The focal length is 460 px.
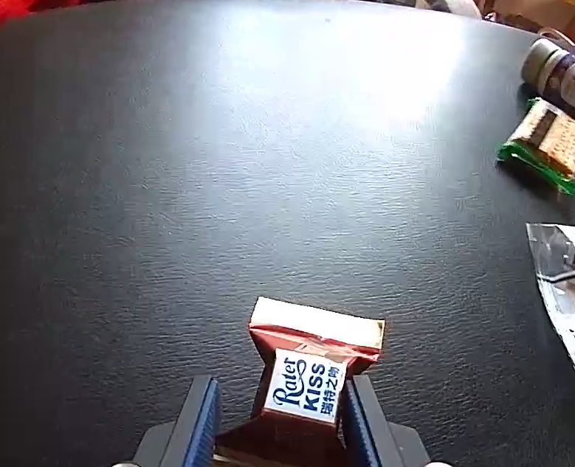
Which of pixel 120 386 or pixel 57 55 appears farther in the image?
pixel 57 55

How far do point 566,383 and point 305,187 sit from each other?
0.156m

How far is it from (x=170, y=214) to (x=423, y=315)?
12.1 centimetres

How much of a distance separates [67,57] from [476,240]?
0.309m

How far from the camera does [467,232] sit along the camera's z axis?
0.219m

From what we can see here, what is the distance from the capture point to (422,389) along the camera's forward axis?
0.520 ft

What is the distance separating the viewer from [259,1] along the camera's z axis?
1.314ft

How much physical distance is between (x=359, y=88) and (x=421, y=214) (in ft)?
0.400

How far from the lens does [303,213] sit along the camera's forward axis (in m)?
0.213

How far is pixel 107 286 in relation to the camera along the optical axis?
0.173 m

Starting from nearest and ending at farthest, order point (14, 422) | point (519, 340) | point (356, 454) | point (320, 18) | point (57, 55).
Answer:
point (356, 454), point (14, 422), point (519, 340), point (57, 55), point (320, 18)

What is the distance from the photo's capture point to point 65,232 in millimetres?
189

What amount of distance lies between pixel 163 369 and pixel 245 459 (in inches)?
2.12

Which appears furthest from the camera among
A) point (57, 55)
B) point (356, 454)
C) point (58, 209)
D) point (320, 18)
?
point (320, 18)

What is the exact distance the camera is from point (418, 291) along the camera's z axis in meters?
0.190

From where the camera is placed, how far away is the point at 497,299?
0.192 metres

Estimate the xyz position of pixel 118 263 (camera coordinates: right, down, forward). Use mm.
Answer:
(-71, 12, 182)

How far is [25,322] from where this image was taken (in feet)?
0.515

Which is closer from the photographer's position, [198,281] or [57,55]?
[198,281]

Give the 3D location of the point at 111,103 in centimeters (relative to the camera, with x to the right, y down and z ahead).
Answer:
(-10.9, -8.2, 26.0)

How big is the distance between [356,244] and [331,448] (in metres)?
0.111

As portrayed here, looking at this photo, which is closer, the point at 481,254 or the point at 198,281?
the point at 198,281

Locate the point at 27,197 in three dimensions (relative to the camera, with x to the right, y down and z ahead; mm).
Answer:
(-131, -20, 202)
